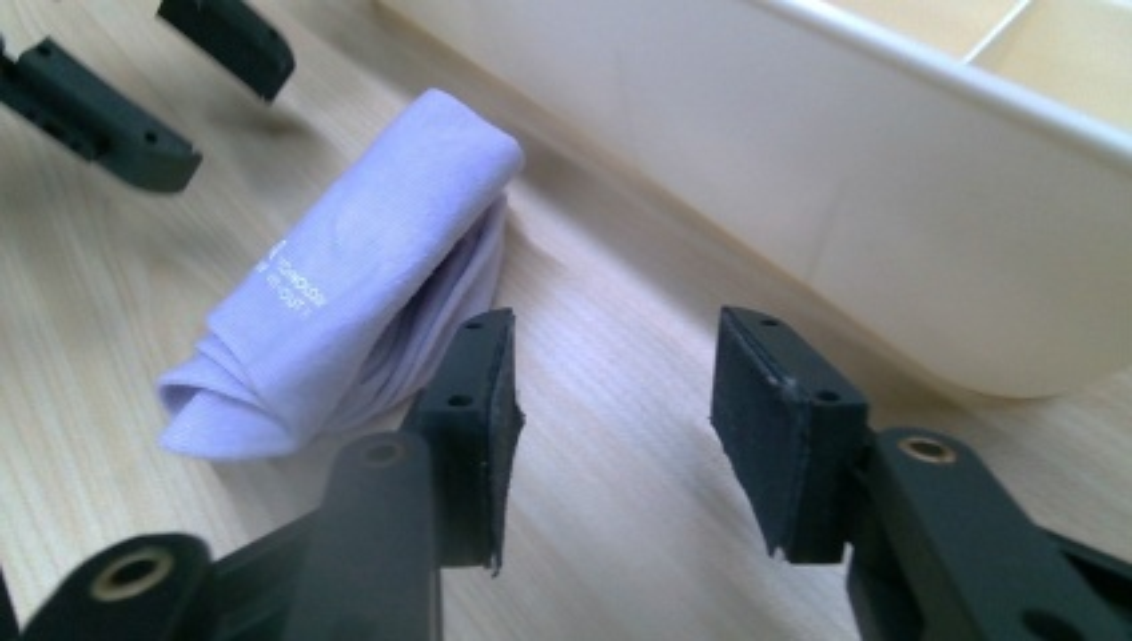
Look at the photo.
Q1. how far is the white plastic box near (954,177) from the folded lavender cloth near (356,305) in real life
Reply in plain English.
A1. The estimated distance from the white plastic box near (954,177) to the folded lavender cloth near (356,305) is 11.6 centimeters.

